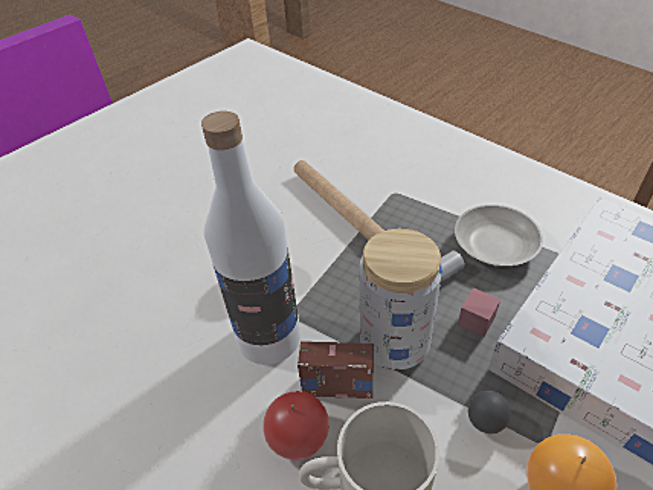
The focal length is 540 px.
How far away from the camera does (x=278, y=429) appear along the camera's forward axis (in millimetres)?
508

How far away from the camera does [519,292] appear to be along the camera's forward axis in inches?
26.54

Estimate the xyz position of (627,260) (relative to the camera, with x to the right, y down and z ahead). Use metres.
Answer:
(0.359, 0.018, 0.626)

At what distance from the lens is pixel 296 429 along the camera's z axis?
19.87 inches

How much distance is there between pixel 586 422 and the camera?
0.539 meters

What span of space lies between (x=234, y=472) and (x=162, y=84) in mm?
800

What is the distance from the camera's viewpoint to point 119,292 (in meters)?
0.710

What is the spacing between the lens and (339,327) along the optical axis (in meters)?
0.652

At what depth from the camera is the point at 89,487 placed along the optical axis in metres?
0.535

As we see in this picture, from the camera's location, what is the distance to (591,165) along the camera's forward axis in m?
2.317

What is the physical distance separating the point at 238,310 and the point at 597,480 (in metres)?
0.364

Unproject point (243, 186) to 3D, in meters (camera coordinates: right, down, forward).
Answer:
(-0.071, -0.049, 0.465)

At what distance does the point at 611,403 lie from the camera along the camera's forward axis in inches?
19.77

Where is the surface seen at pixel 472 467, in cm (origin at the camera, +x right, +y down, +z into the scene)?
(14.5, 22.2, 52.5)
